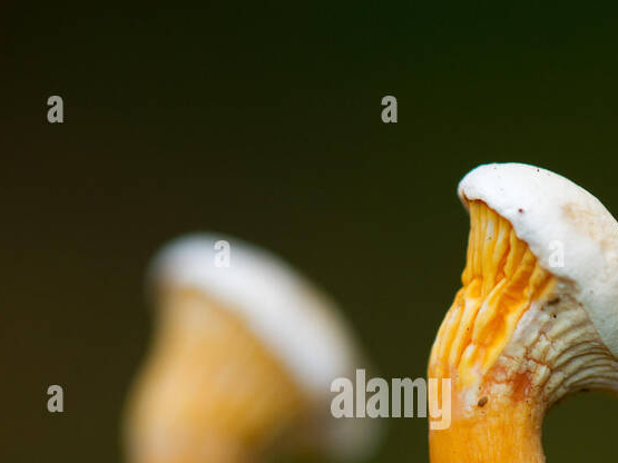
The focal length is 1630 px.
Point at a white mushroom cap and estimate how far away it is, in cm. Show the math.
Position in the image: (275, 324)
Opposite edges: (192, 234), (376, 434)
Size in the image = sqrt((376 - 192)^2 + (434 - 234)^2) = 272 px
Real size: about 1.8 cm
Depth = focal length * real size / size in the image = 1630 * 1.8 / 272 = 10.8 cm
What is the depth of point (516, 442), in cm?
8.9
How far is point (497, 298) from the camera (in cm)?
8.9
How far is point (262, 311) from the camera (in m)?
0.11
